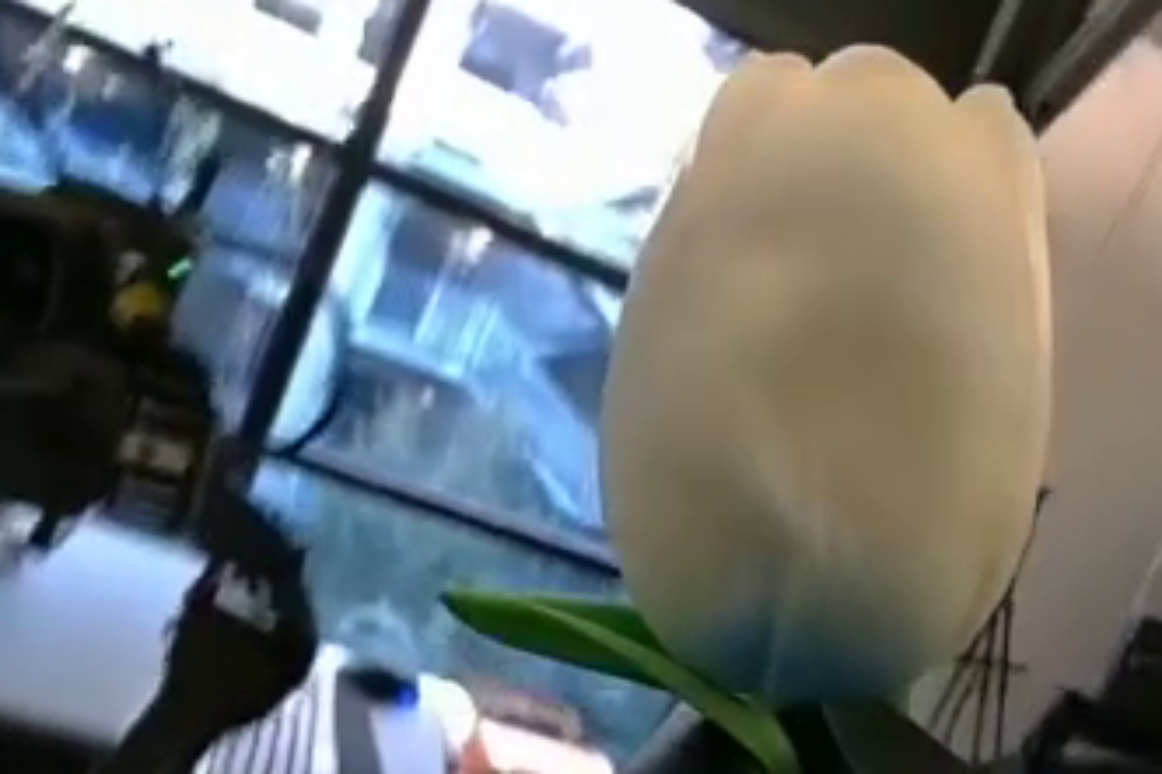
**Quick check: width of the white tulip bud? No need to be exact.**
0.04 meters

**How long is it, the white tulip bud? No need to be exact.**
0.05 meters

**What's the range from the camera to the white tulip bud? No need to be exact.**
0.09 meters

